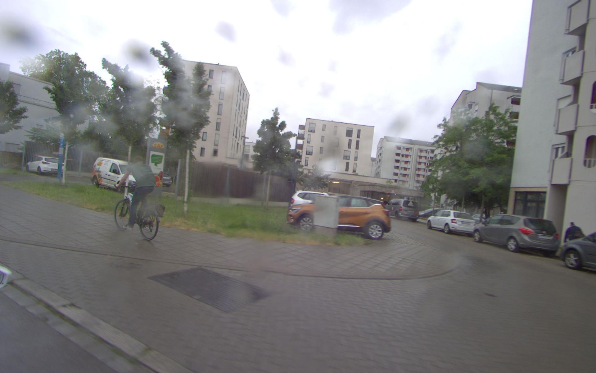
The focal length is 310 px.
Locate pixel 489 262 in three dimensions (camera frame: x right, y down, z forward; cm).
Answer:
(583, 199, 941)

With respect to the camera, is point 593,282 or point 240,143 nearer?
point 593,282

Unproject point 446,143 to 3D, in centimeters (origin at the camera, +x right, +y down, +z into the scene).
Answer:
(1198, -399, 2490)

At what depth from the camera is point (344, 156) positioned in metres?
79.9

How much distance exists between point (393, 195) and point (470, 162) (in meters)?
27.6

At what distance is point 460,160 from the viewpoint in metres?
23.6

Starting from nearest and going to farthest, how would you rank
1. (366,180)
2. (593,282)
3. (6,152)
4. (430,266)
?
(430,266), (593,282), (6,152), (366,180)

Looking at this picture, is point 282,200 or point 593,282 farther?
point 282,200

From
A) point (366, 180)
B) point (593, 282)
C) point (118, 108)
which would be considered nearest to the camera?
point (593, 282)

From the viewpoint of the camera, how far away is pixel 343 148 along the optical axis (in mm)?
79258

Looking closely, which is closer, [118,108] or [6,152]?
[118,108]

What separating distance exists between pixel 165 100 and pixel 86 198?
514cm

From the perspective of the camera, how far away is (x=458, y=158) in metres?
23.3

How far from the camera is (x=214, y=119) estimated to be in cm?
5770

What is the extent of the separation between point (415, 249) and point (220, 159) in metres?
51.7

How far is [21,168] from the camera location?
27.0 metres

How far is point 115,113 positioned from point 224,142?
47.1 metres

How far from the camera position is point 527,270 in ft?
28.8

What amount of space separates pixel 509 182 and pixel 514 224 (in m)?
10.7

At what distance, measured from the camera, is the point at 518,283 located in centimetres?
685

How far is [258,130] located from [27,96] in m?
28.2

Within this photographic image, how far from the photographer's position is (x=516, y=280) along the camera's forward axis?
7.07 meters

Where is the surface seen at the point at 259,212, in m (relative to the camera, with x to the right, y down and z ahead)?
(-2.32, 0.98, 17.95)
